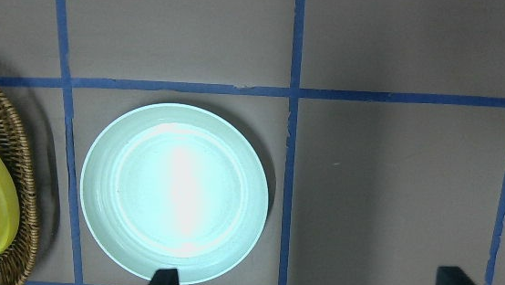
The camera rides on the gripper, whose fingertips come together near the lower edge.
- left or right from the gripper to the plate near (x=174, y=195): Left.
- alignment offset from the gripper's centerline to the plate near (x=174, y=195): Left: 13.0 cm and down: 4.6 cm.
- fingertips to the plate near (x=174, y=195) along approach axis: 30.1 cm.
